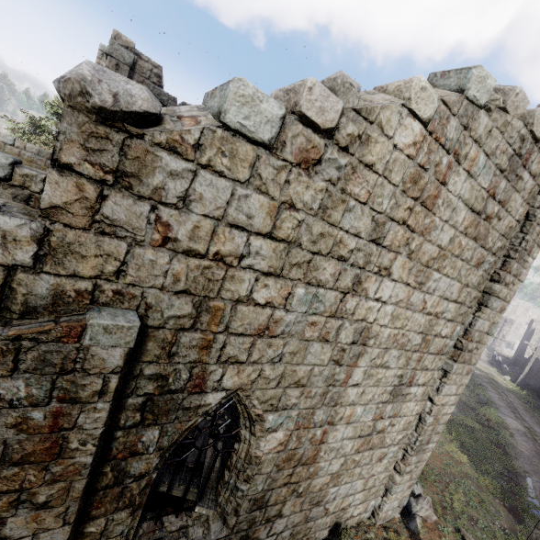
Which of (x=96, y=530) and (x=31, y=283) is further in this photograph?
(x=96, y=530)

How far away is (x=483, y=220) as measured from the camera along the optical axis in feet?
21.0

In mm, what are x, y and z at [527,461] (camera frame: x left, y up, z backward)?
(-13493, -10037, -14833)

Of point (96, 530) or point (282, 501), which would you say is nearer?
point (96, 530)

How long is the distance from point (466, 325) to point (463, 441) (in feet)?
36.1

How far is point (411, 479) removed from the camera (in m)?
8.68

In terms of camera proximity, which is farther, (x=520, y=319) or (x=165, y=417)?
(x=520, y=319)

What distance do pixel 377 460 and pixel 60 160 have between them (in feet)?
30.4

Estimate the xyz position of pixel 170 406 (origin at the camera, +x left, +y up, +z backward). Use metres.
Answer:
(1.34, -1.84, -3.94)

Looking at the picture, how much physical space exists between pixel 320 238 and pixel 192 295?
1966mm

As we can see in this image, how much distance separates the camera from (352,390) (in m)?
6.09

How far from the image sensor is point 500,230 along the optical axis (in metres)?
6.92

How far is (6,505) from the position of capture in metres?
2.91

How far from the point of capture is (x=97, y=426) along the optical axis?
10.3 feet

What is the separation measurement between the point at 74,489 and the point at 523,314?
308 ft

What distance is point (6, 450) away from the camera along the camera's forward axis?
2745mm

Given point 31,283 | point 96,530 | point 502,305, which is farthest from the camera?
point 502,305

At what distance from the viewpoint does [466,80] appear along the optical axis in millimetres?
4754

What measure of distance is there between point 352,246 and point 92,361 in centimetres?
375

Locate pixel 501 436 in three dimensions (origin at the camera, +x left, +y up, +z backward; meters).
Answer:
(-13.67, -9.83, -16.76)

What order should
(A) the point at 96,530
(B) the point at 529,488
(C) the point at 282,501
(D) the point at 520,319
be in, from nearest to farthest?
(A) the point at 96,530 < (C) the point at 282,501 < (B) the point at 529,488 < (D) the point at 520,319

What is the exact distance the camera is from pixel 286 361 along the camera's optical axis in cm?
484

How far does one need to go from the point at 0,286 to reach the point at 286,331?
336 cm
